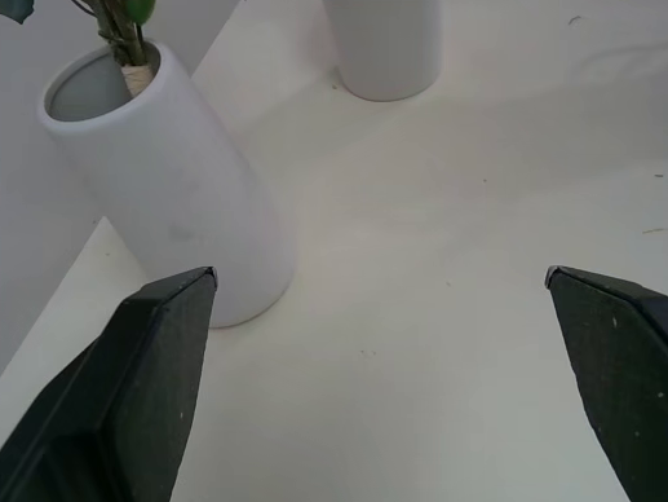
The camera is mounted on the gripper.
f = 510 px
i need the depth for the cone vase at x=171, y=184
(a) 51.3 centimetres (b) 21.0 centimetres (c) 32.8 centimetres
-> b
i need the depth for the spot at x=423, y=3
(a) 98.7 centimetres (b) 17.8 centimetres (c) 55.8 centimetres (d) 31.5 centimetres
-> d
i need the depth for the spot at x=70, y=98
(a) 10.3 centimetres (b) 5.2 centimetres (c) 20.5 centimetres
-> c
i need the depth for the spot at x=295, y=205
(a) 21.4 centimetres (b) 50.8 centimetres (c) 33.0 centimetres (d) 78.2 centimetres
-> c
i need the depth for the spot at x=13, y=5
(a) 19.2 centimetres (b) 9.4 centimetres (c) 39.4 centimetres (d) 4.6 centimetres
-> a
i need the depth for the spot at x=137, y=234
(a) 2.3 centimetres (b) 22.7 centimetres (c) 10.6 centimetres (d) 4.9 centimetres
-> b
